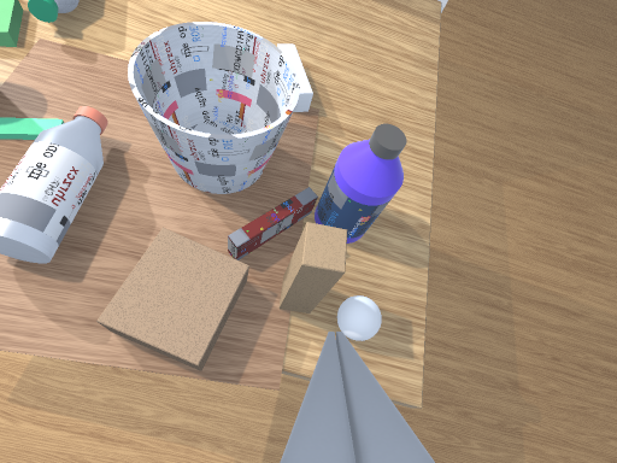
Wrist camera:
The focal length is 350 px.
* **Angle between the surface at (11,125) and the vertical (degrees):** 90
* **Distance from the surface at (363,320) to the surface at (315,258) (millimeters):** 110
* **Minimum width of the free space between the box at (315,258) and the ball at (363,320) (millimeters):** 26
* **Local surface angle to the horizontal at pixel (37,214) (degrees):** 39
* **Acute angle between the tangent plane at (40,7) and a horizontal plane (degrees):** 90
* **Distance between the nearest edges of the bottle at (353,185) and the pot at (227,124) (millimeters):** 60
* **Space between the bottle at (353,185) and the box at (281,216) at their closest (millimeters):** 5
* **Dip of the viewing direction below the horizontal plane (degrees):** 60
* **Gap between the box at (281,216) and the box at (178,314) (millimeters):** 14
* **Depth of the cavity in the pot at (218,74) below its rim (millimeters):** 115
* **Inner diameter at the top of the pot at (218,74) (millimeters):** 148
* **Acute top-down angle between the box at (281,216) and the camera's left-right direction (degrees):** 41
